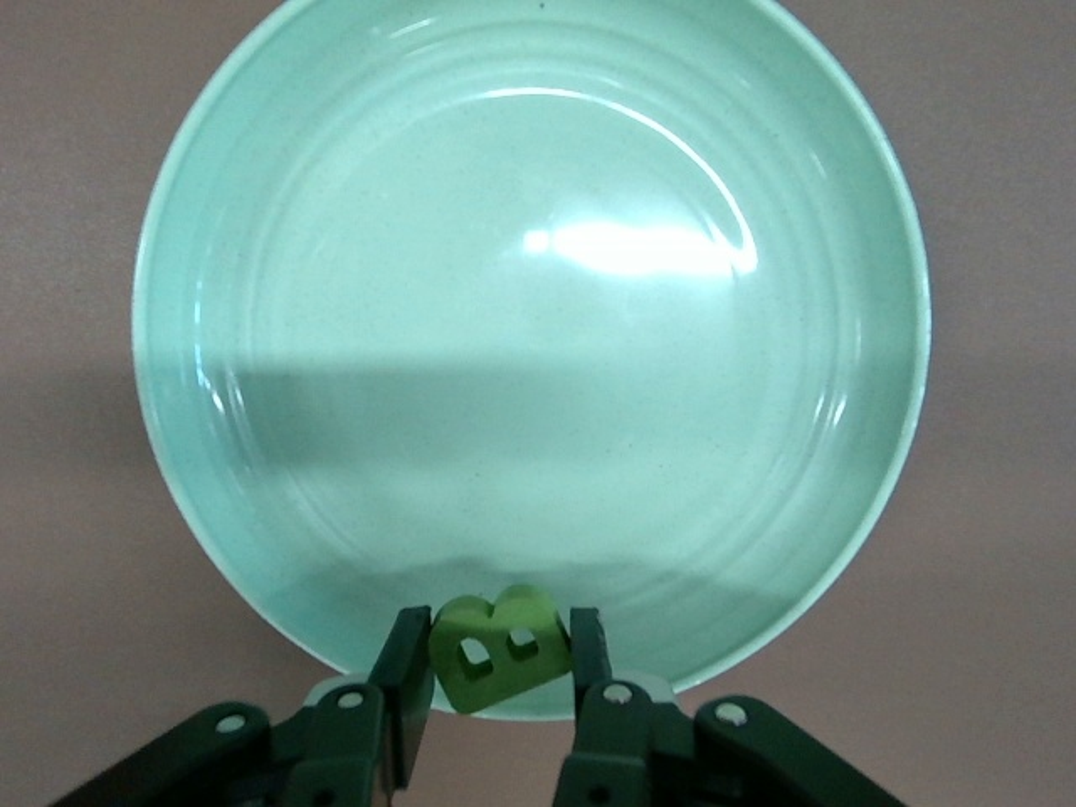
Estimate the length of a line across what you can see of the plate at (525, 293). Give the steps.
Physical span ≈ 19.4 cm
Edges: (135, 345), (927, 345)
Span in pixels = 927 - 135 = 792 px
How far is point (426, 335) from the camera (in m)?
0.179
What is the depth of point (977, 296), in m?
0.185
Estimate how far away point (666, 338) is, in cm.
18.0
